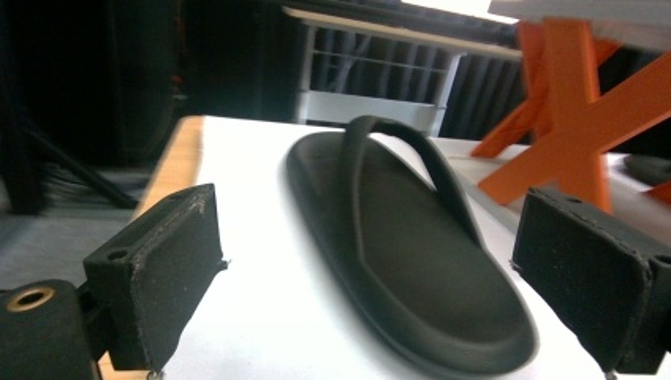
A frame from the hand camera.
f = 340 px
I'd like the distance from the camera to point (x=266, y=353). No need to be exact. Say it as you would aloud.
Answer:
fifteen centimetres
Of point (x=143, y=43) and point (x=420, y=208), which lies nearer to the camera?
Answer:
point (x=420, y=208)
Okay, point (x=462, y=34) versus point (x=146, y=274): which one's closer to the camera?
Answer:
point (x=146, y=274)
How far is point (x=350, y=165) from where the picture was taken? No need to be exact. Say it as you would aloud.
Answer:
twenty-three centimetres
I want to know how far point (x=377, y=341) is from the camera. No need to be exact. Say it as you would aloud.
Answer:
seventeen centimetres
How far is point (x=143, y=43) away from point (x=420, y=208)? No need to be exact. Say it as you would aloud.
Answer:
one hundred forty-eight centimetres
